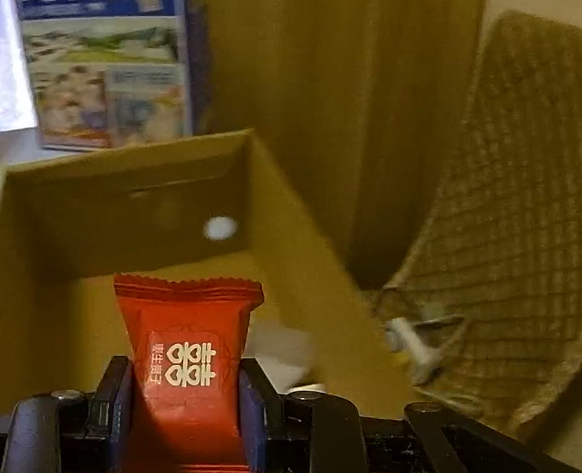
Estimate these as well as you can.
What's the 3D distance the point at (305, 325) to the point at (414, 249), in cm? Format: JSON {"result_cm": 64.2}
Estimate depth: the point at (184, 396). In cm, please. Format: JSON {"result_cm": 12.9}
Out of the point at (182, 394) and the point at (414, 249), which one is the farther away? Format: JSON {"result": "point at (414, 249)"}
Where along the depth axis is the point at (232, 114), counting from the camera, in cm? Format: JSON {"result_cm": 82.7}
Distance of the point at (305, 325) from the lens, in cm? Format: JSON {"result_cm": 39.9}
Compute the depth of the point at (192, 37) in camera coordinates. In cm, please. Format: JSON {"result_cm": 59.3}
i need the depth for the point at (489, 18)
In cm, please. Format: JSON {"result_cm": 82.7}
